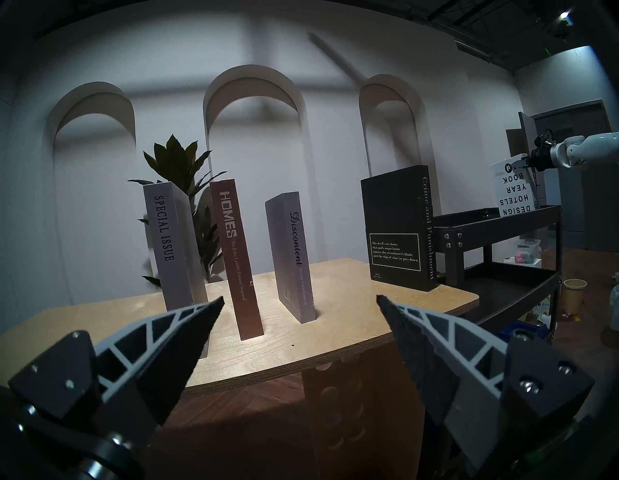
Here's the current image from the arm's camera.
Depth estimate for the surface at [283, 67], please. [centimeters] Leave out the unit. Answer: 176.0
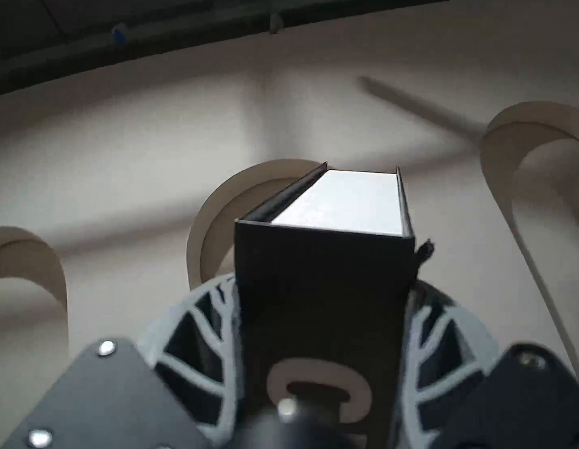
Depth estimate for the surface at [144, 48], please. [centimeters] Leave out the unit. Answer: 201.2
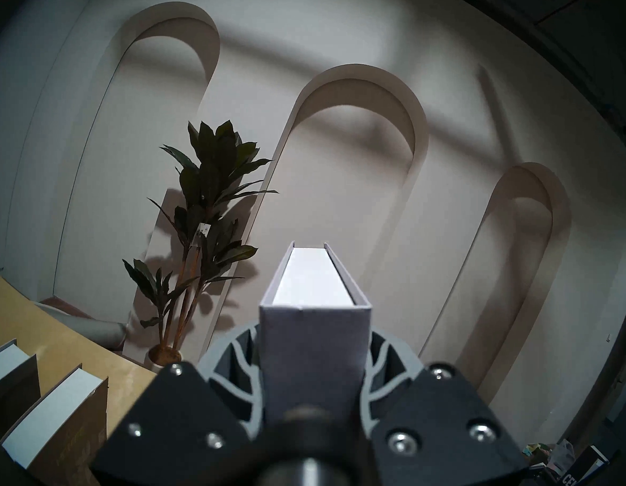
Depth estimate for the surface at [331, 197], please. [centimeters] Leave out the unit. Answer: 163.1
